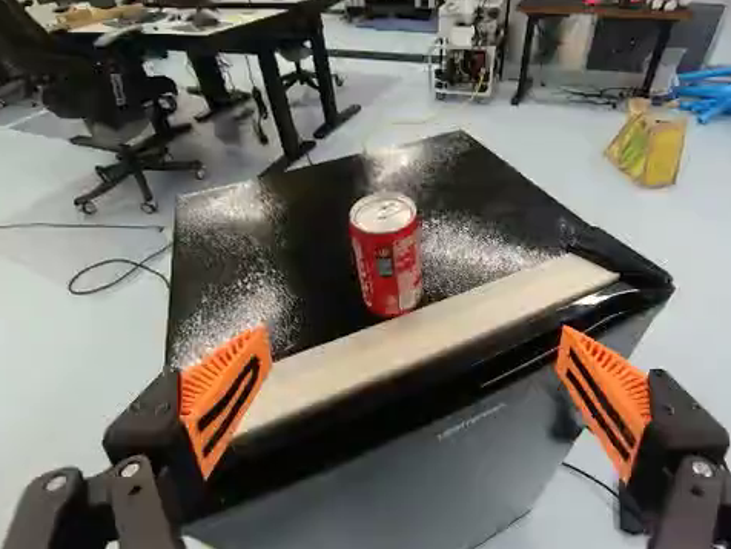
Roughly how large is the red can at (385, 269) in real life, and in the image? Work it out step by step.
Actual size ≈ 11.6 cm
Edge pixels: (385, 191), (385, 317)
Size in pixels = 317 - 191 = 126 px
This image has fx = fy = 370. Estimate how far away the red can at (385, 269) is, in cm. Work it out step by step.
Depth = focal length * actual size / size in pixels = 370 * 11.6 / 126 = 34.1 cm
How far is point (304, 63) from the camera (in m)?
3.576
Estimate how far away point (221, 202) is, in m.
0.515
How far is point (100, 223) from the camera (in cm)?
182.0
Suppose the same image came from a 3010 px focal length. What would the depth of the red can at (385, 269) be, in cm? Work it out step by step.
Depth = focal length * actual size / size in pixels = 3010 * 11.6 / 126 = 277.1 cm
